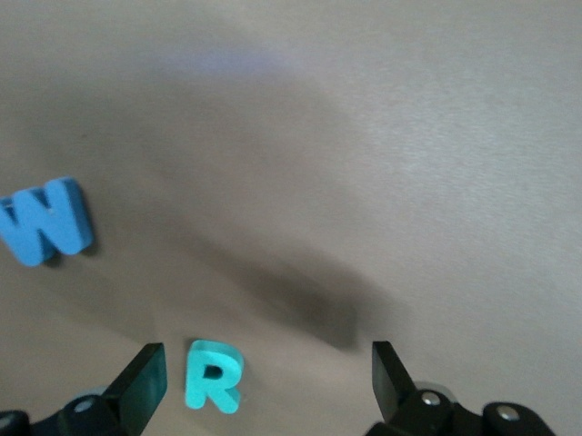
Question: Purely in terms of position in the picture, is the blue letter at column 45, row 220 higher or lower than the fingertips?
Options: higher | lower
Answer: higher

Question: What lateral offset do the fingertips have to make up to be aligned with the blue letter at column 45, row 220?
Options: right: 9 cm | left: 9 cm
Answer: left: 9 cm

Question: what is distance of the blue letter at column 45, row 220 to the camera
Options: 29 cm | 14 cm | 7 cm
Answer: 14 cm

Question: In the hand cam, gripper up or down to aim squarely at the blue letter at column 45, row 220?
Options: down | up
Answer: up

